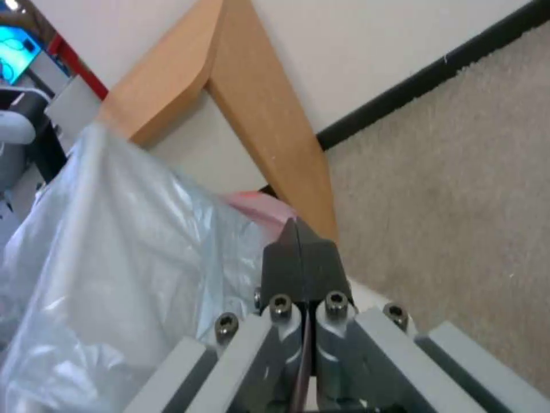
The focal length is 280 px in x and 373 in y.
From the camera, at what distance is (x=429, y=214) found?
1.938ft

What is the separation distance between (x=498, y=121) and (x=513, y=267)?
267mm

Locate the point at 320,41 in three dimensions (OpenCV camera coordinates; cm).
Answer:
(10.1, -29.6, 66.2)

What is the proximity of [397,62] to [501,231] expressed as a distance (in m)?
0.375

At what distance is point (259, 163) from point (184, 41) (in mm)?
216

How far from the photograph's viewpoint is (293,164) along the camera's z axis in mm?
527

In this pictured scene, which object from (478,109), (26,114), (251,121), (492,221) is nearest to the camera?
(251,121)

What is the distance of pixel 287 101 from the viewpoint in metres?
0.616

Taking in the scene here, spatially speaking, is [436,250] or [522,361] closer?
[522,361]

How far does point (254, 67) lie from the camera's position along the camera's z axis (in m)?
0.485

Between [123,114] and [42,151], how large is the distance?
1.609 m

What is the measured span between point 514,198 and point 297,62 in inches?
19.63

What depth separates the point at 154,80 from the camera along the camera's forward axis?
45.9 cm

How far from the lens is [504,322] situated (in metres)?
0.442

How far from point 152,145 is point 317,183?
37.5 centimetres

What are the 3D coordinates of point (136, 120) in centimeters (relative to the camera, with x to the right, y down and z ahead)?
(-20.4, -9.4, 39.9)

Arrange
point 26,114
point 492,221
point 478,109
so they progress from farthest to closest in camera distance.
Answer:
point 26,114 → point 478,109 → point 492,221

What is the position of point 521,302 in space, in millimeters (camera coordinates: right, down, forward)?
(388, 113, 443)

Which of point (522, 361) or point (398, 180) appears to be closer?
point (522, 361)

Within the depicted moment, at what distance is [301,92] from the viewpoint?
73.7cm

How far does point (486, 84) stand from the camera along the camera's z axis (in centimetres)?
65.9

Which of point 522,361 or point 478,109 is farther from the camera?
point 478,109

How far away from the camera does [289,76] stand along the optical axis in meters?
0.710
